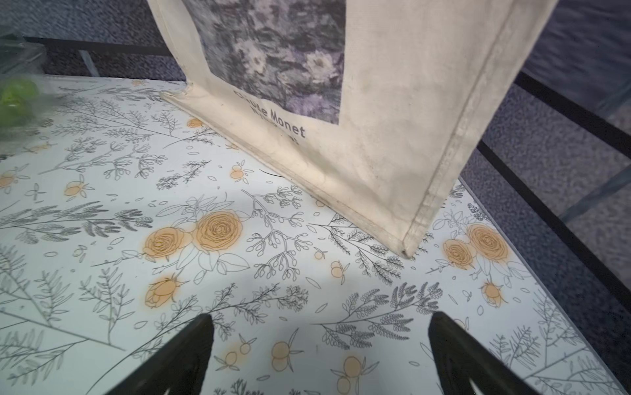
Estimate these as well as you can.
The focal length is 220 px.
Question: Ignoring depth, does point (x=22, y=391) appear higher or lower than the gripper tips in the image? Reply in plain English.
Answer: In the image, point (x=22, y=391) appears lower than the gripper tips.

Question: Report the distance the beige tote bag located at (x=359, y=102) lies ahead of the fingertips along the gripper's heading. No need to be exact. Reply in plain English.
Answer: Estimated 13 centimeters.

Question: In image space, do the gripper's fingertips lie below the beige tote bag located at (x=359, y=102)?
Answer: Yes.

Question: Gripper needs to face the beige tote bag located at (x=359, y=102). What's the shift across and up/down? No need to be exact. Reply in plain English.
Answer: Shift 3 centimeters to the right and 7 centimeters up.

